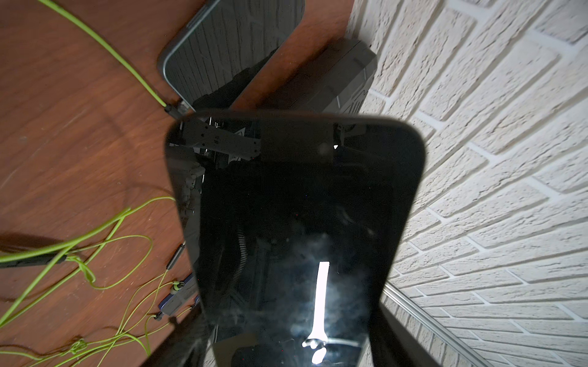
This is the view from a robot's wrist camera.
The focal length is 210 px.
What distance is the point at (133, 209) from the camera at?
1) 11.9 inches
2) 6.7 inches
2
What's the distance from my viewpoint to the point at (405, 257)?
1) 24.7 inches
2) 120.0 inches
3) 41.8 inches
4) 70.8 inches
1
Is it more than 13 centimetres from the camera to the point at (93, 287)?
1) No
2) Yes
2
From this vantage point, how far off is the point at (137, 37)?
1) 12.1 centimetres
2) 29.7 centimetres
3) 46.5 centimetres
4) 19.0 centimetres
1
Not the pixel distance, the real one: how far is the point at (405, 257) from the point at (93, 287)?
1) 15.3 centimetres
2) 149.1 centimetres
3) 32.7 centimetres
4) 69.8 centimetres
4
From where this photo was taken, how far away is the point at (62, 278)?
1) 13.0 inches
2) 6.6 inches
2
